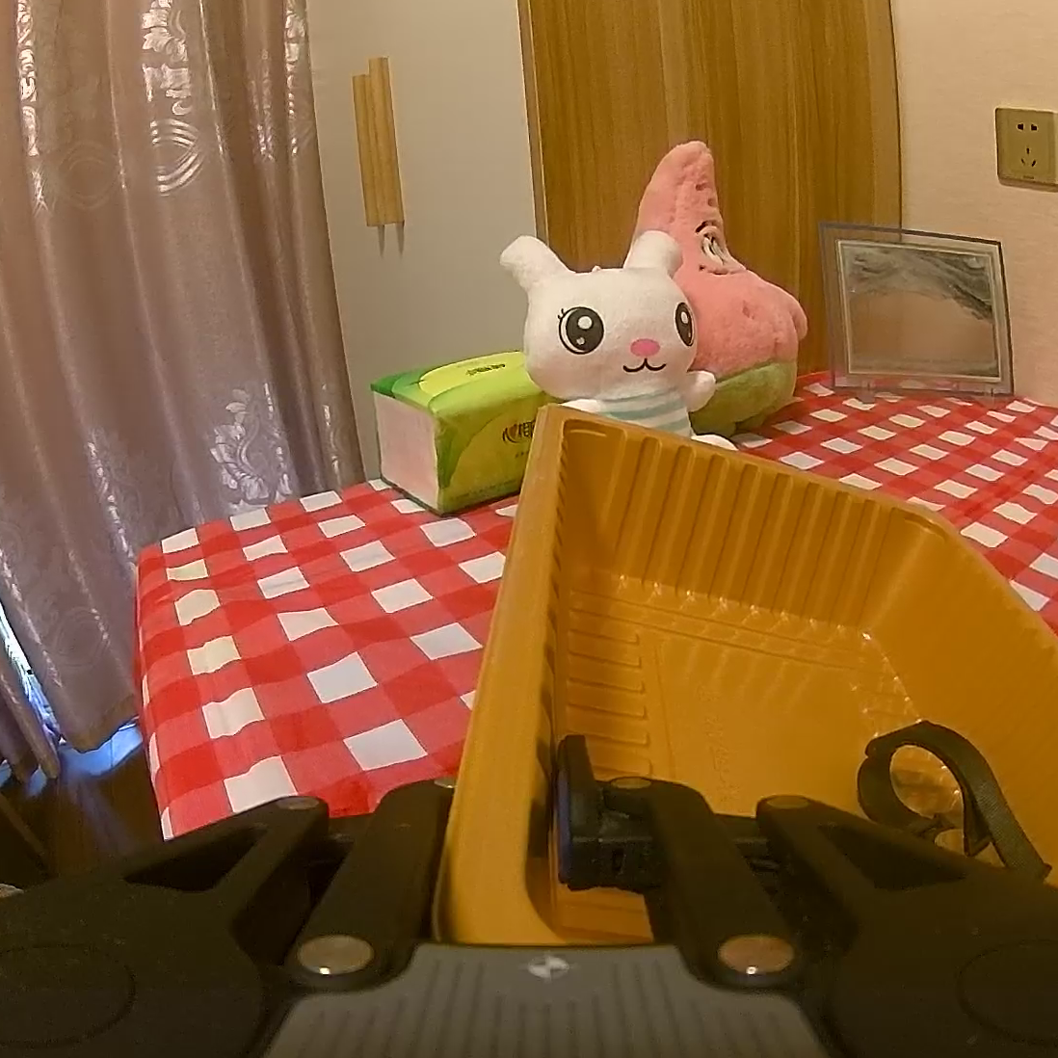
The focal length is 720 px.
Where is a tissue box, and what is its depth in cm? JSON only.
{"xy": [456, 426], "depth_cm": 44.3}
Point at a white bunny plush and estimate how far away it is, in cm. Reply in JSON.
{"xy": [605, 334], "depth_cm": 41.3}
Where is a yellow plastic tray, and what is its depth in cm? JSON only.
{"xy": [728, 618], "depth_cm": 30.4}
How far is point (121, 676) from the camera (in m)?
1.297
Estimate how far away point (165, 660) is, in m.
0.335
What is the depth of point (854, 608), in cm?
31.3
